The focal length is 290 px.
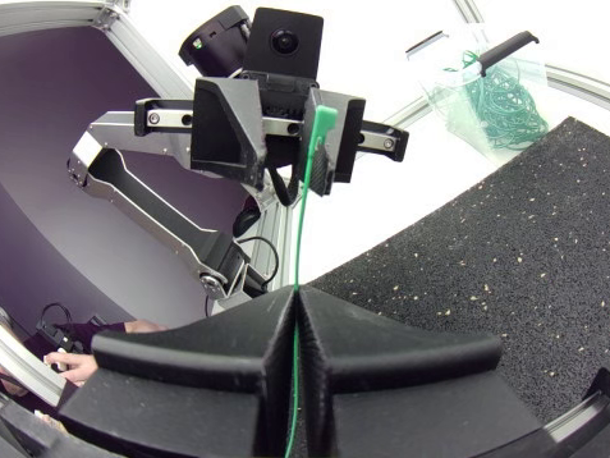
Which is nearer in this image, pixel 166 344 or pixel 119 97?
pixel 166 344

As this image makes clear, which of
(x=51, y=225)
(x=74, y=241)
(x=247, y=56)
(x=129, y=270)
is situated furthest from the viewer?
(x=129, y=270)

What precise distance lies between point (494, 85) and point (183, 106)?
0.377 meters

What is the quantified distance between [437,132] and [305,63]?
0.504m

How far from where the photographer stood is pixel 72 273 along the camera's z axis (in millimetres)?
1040

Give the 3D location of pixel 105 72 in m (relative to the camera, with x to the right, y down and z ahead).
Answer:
(-1.406, -1.084, 1.466)

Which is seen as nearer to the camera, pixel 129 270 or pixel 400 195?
pixel 400 195

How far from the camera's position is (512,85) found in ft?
0.951

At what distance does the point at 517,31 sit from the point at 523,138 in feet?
0.568

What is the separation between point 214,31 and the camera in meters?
0.187

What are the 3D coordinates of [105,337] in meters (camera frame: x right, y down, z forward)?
(-0.033, 0.019, 0.038)

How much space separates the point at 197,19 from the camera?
1.779 feet

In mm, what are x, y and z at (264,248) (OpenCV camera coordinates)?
(-88, 43, 623)

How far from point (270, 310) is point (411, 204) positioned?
43.4 cm

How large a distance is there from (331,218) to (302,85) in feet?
1.493

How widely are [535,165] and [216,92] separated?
0.412 metres

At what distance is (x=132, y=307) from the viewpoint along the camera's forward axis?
122.6 centimetres

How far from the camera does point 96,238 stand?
1189 millimetres

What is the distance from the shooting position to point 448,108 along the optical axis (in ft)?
1.396

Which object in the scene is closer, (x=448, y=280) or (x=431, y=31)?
(x=448, y=280)

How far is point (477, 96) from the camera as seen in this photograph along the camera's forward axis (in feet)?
0.996

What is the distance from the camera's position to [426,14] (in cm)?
53.2

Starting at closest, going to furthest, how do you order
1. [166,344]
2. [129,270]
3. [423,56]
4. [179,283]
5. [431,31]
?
1. [166,344]
2. [423,56]
3. [431,31]
4. [129,270]
5. [179,283]
